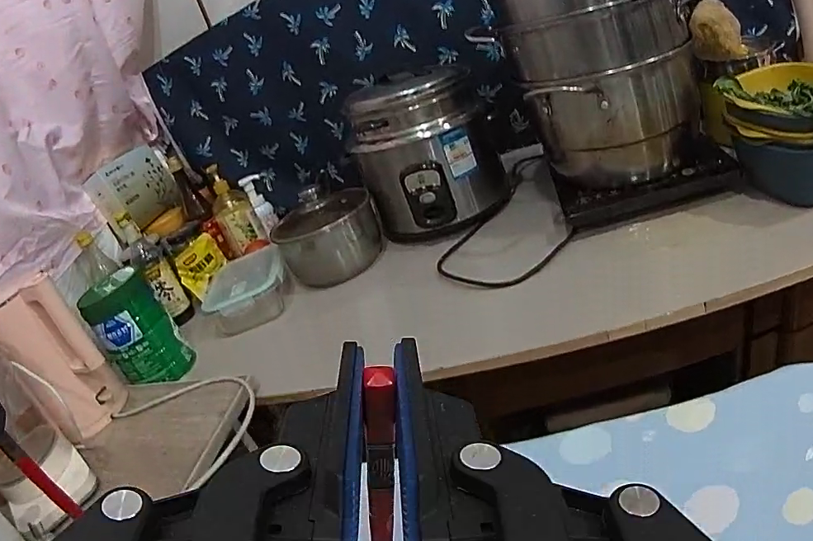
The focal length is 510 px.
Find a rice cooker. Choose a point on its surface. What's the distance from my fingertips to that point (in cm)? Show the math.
Where the fingertips would meet: at (385, 373), depth ≈ 12.9 cm
Rice cooker: at (420, 141), depth ≈ 78.2 cm
Forward = object depth − fingertip depth = 78.2 − 12.9 = 65.3 cm
Right of the fingertips ≈ 6.0 cm
Down from the fingertips ≈ -17.7 cm
Straight-line distance = √(forward² + right² + down²) = √(65.3² + 6.0² + (-17.7)²) = 67.9 cm
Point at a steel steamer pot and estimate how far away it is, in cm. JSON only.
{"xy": [590, 30], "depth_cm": 57.4}
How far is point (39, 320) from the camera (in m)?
0.584
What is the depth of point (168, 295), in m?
0.927
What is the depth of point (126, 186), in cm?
103.1
